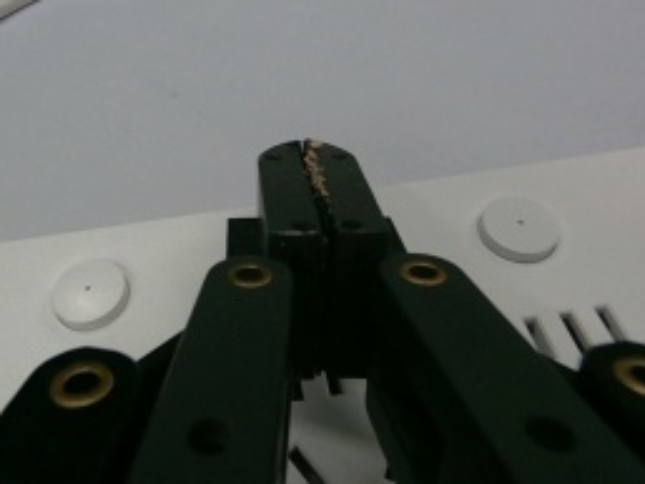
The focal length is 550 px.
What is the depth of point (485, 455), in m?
0.046
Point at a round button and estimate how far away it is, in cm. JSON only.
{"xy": [515, 224], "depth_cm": 10.3}
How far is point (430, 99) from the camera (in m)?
0.182
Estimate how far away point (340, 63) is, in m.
0.201
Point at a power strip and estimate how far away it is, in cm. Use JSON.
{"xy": [623, 244], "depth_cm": 9.9}
